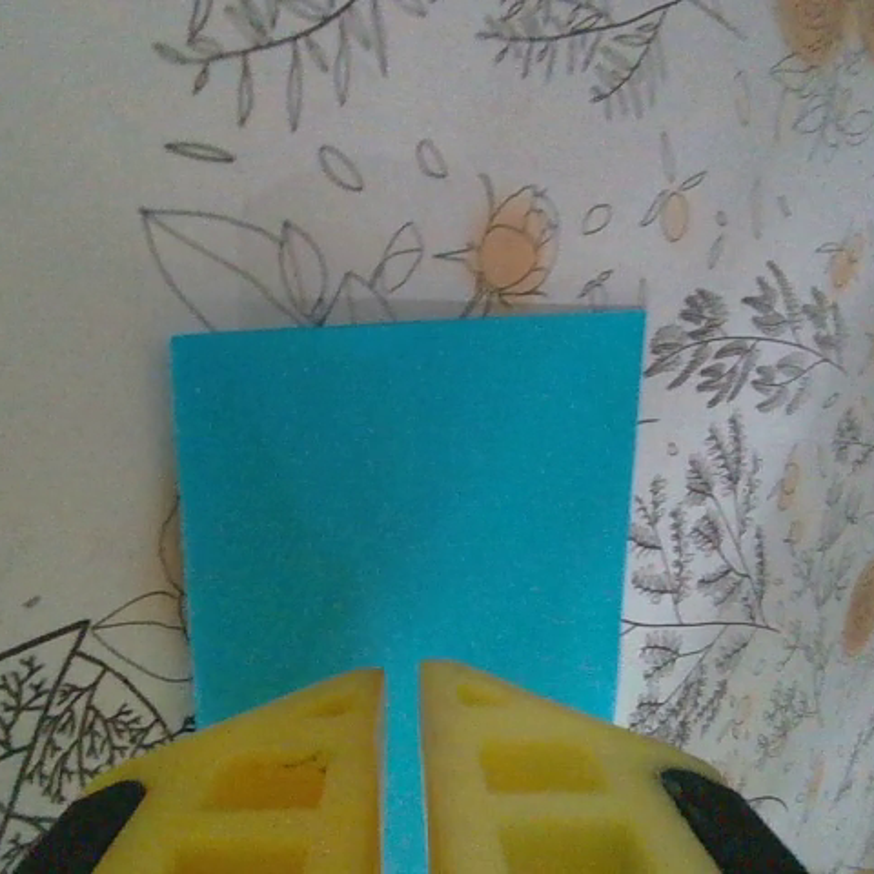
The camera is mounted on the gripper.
1. Is the teal paper sheet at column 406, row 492 still farther away than 5 centimetres along the line the tool tip is pointing? Yes or no?
no
2. What direction, left or right, puts the gripper in line with the fern-print table cover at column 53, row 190?
left
3. In the gripper's frame, what's the up/down move from the current aim to the fern-print table cover?
up: 6.3 centimetres
4. What's the end-effector-frame vertical offset between the gripper's line and the teal paper sheet?
up: 1.9 centimetres
